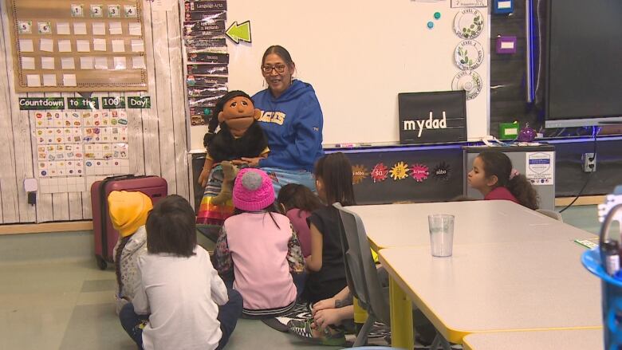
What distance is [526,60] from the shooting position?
4.25 meters

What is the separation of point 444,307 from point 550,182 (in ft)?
10.3

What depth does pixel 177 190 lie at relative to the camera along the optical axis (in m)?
4.16

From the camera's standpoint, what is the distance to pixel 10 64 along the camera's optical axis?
3914 millimetres

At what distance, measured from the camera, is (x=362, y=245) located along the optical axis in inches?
72.3

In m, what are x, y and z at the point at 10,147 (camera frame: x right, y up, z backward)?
(-1.98, 0.18, -4.00)

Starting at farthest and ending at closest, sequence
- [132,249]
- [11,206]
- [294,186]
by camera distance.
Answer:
[11,206] → [294,186] → [132,249]

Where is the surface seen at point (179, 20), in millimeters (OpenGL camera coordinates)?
(-875, 1026, -4016)

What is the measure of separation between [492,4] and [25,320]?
11.5 ft

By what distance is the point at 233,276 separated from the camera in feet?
9.73

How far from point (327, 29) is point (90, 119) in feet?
5.59

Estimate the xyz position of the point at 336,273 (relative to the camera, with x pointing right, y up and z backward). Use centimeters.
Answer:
(12, -47, -287)

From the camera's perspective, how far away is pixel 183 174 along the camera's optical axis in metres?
4.16

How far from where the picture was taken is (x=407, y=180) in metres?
4.27

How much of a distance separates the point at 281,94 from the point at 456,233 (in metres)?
2.16

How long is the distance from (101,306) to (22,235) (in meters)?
1.20

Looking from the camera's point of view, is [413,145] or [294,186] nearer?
[294,186]

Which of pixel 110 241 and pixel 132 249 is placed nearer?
pixel 132 249

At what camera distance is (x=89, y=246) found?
4.12 metres

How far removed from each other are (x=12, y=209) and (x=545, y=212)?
3.36 m

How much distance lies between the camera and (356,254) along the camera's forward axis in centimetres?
196

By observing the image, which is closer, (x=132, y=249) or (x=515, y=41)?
(x=132, y=249)

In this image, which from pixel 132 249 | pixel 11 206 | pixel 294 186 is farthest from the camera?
pixel 11 206
